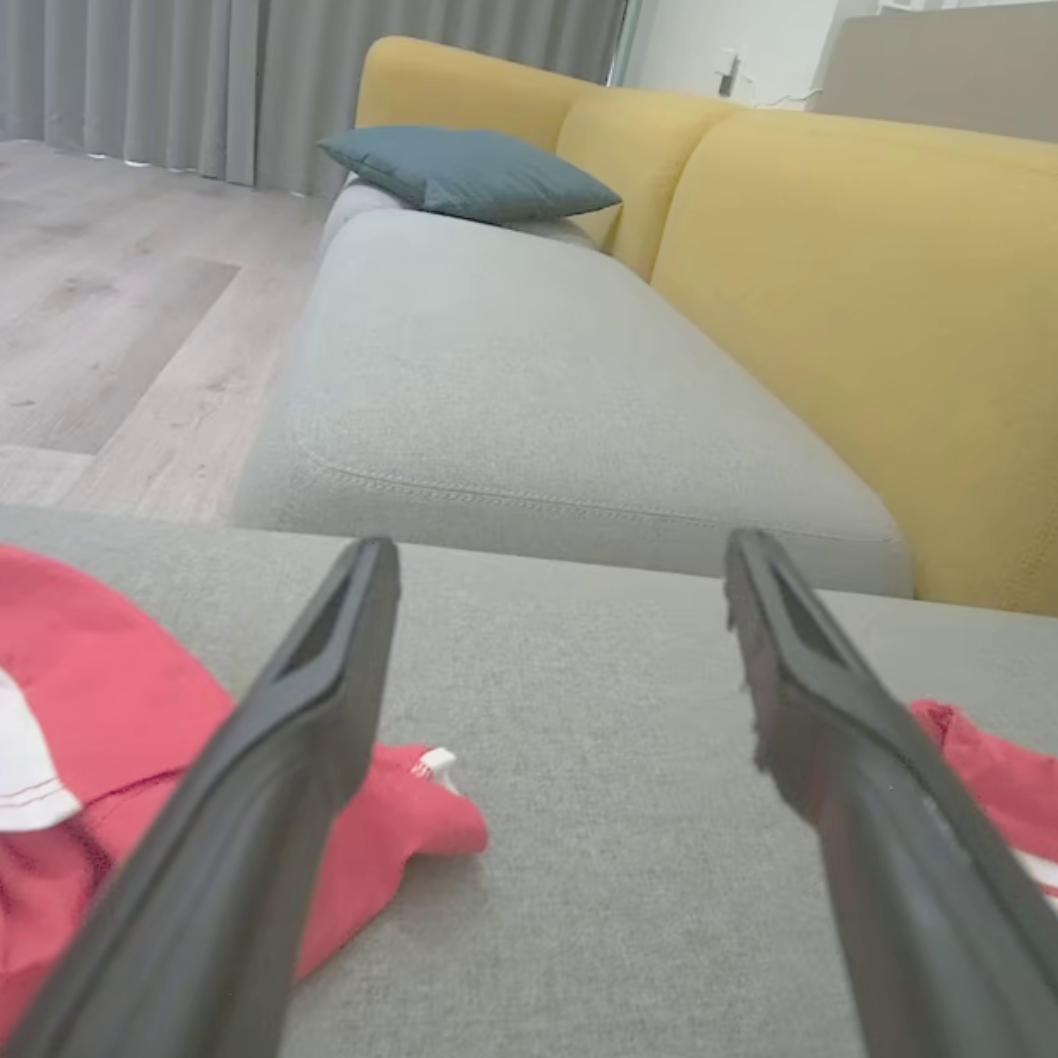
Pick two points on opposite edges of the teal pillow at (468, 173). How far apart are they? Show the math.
Physical size ≈ 59.8 cm
Edge pixels: (332, 157), (614, 192)
Size in the image = √((614 - 332)² + (192 - 157)²) = 284 px
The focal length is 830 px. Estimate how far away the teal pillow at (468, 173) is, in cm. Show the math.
Depth = focal length · physical size / size in the image = 830 · 59.8 / 284 = 174.8 cm
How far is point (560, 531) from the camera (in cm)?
62.0
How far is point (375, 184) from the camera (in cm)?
174.3
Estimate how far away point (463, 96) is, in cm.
263.9
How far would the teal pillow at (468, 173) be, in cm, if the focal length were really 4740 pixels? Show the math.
Depth = focal length · physical size / size in the image = 4740 · 59.8 / 284 = 998.1 cm
